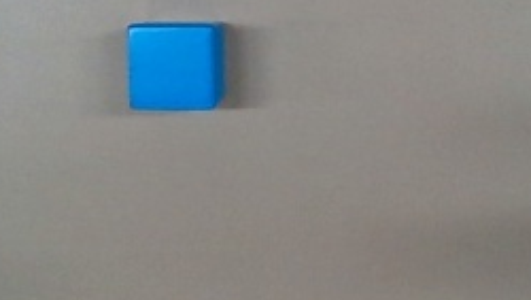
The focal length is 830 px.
### For a two-finger grasp, how wide is the blue block seen at 177,60?
0.053 m

### What distance separates the blue block seen at 177,60 from the camera?
0.464 m

